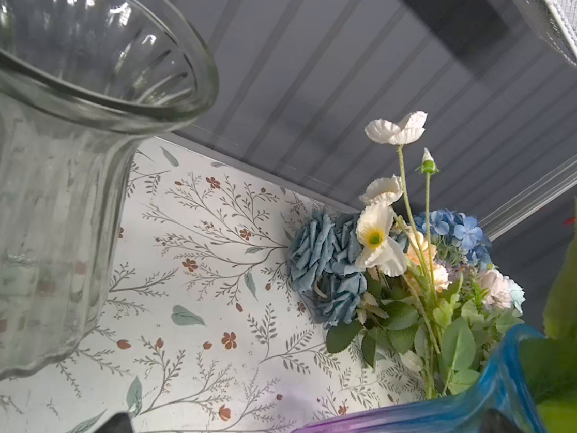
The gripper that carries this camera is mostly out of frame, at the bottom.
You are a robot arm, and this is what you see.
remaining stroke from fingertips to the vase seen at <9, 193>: 7 centimeters.
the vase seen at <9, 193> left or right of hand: Left.
